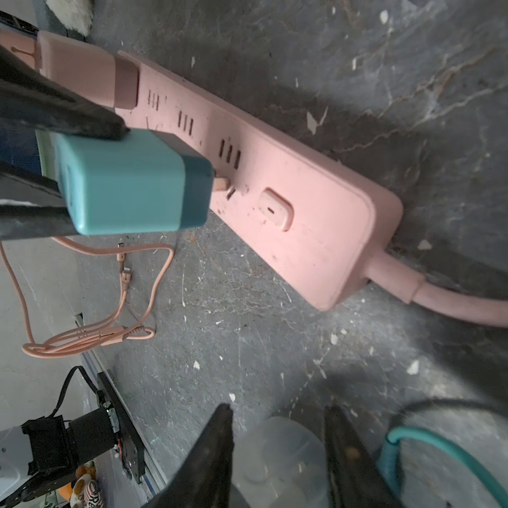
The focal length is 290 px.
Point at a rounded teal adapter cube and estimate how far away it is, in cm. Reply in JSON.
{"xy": [136, 184], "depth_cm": 8.9}
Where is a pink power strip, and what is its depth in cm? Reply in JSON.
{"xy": [314, 216], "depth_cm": 10.1}
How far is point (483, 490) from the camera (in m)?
0.100
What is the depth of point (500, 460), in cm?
9.5
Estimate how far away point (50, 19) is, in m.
0.314
